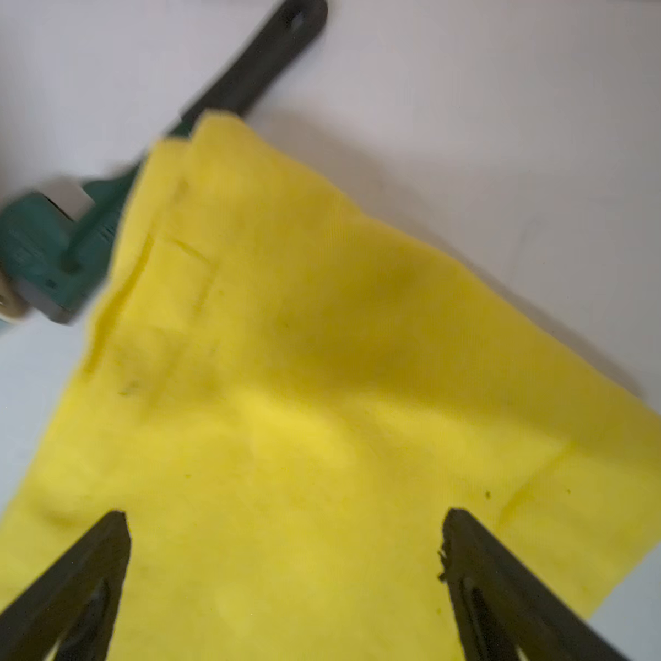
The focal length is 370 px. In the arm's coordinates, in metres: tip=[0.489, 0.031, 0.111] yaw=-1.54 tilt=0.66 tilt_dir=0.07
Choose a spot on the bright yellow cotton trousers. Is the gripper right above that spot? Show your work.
Bright yellow cotton trousers: at (313, 391)
Where the gripper would land: (282, 483)
Error right in the image: about 0.013 m
Error up in the image: about 0.037 m
Image right, in the arm's axes = (cos(yaw), sin(yaw)) = (cos(-1.54), sin(-1.54)) = (0.031, -1.000)
Image up, in the arm's axes = (-sin(yaw), cos(yaw)) = (1.000, 0.031)
Move = error right * image right + error up * image up = 0.013 * (0.031, -1.000) + 0.037 * (1.000, 0.031) = (0.037, -0.012) m
Target = tip + move = (0.489, 0.031) + (0.037, -0.012) = (0.526, 0.019) m
Distance to move = sqrt(0.037^2 + (-0.012)^2) = 0.039 m
Lined up (within 0.02 m)? 0.039 >= 0.02, so no
